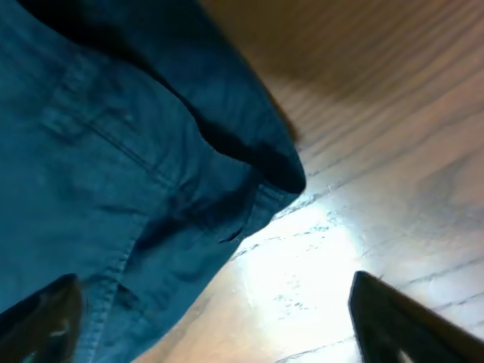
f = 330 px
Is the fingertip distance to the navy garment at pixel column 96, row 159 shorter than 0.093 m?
no
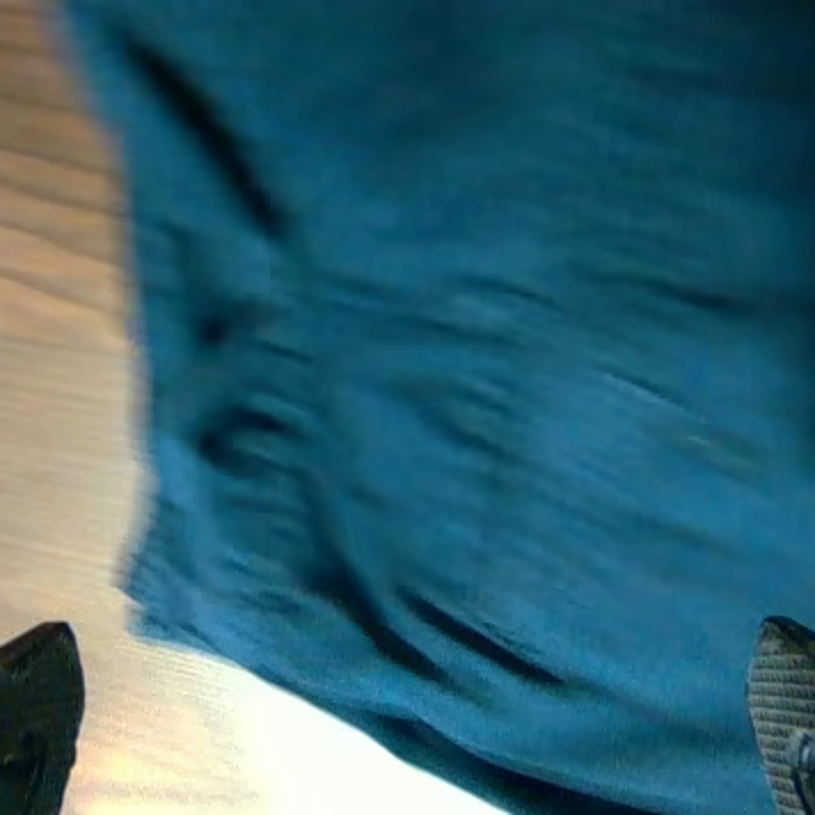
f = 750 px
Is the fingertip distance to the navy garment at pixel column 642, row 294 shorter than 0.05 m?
no
